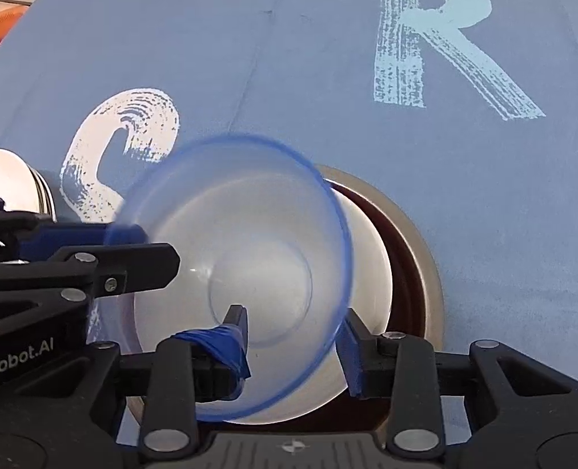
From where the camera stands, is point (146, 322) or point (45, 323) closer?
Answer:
point (45, 323)
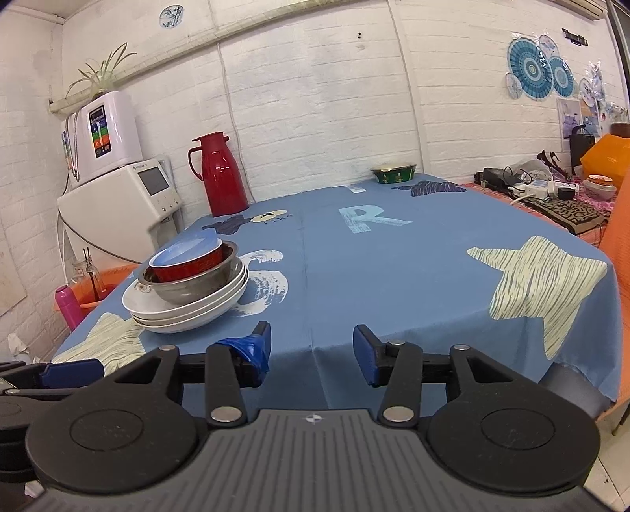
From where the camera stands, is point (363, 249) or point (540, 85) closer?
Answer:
point (363, 249)
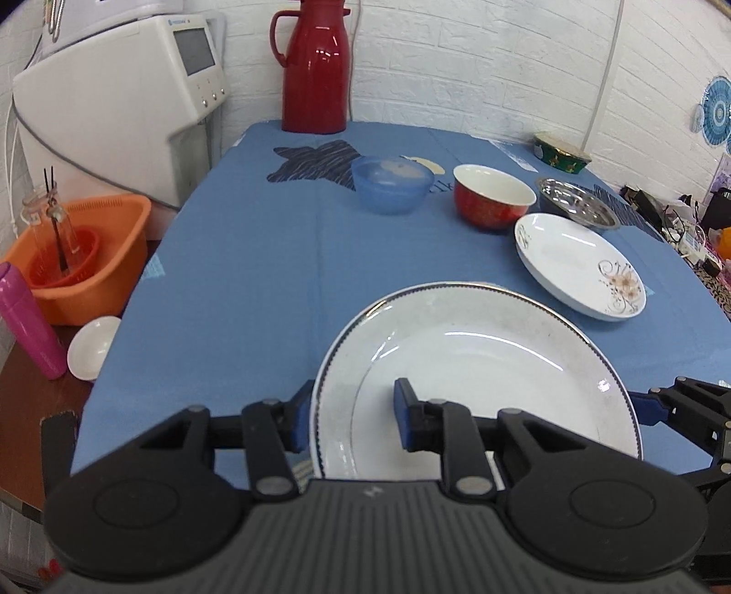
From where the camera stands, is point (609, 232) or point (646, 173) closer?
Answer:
point (609, 232)
